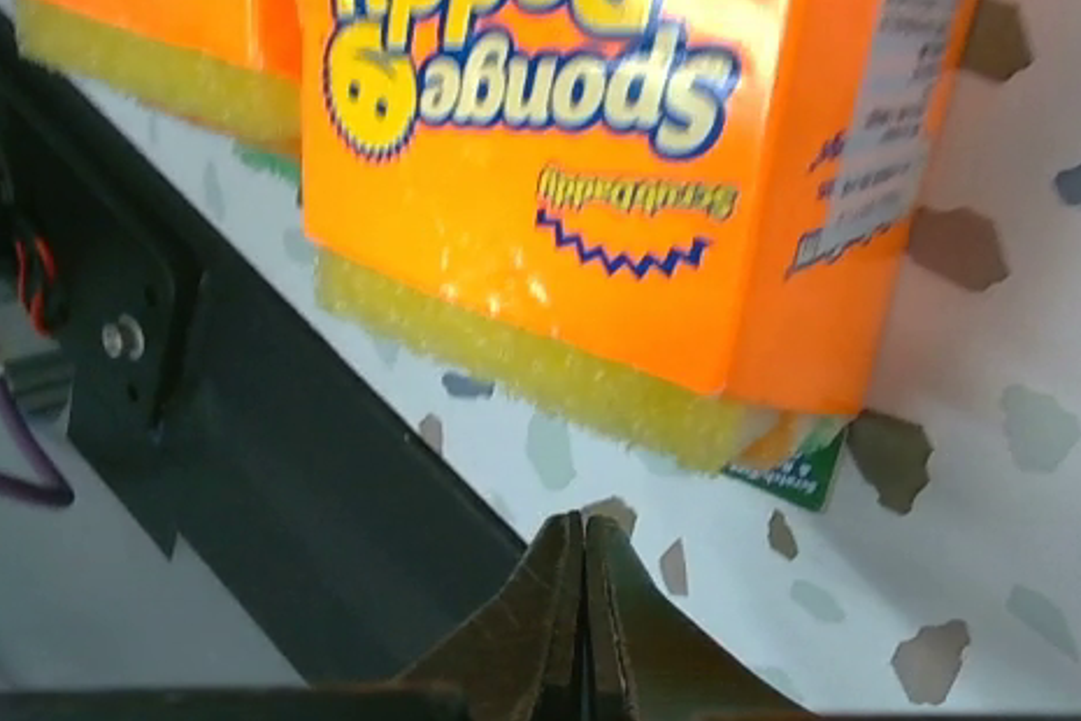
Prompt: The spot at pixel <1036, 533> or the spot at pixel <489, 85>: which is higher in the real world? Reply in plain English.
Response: The spot at pixel <489, 85> is higher.

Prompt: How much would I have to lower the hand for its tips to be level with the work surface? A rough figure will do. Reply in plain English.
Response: The drop is 4 centimetres.

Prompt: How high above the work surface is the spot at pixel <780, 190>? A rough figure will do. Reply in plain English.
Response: Its height is 6 centimetres.

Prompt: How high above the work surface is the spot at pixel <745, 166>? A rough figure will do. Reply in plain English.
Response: Its height is 7 centimetres.

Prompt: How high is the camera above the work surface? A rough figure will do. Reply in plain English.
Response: It's 15 centimetres up.

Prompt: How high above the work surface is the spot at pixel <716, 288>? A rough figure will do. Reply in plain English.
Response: Its height is 7 centimetres.

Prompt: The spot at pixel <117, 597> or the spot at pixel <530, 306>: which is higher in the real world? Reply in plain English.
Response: The spot at pixel <530, 306> is higher.

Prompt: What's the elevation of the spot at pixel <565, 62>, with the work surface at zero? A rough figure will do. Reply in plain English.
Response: It's 7 centimetres up.

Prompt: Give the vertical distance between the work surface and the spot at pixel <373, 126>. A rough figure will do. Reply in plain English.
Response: It's 7 centimetres up.

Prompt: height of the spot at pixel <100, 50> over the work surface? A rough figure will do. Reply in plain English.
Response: Its height is 7 centimetres.

